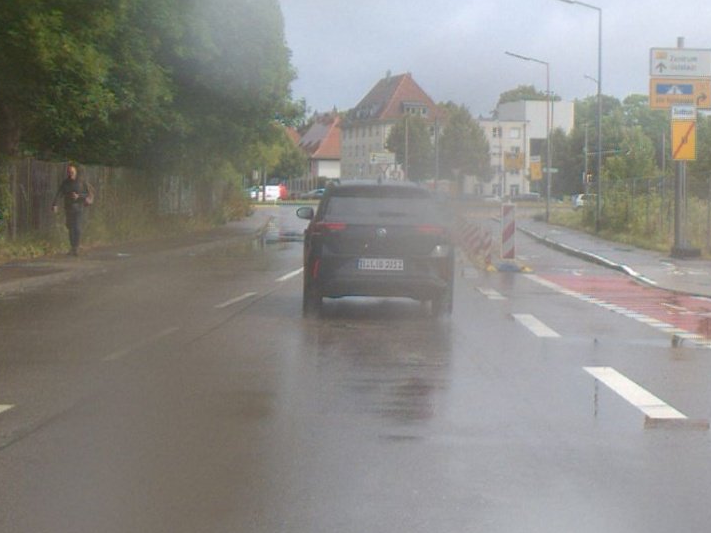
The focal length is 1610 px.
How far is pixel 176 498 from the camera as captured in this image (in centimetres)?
774

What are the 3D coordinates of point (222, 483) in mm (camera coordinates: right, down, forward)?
(-669, 1039, 8268)

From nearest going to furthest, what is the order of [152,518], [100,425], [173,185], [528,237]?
[152,518], [100,425], [528,237], [173,185]

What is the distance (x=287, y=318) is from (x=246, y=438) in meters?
8.27

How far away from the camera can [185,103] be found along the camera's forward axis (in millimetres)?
47692

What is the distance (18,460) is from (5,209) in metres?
25.4

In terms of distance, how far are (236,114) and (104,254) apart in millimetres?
14409

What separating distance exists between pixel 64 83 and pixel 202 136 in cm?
1923

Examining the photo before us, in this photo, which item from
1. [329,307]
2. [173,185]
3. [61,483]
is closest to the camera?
[61,483]

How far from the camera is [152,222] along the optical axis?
51636mm

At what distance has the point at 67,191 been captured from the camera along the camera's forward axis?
3427 cm

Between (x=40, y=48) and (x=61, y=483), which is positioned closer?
(x=61, y=483)

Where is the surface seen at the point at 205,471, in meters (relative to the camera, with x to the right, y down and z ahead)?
(-0.80, 1.04, 8.76)

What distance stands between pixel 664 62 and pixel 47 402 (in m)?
30.3

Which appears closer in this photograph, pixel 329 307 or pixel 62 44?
pixel 329 307

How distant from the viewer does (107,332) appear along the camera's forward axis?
54.9 ft

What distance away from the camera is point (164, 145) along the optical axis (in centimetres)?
4686

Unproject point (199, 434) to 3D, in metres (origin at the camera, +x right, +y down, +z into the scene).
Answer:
(-0.93, 0.95, 9.79)

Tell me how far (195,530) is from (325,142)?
1100 centimetres

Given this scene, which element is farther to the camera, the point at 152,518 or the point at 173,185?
the point at 173,185

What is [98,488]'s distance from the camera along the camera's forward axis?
8189mm

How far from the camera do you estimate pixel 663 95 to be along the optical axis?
130ft

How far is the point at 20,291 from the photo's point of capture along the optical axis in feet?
78.9
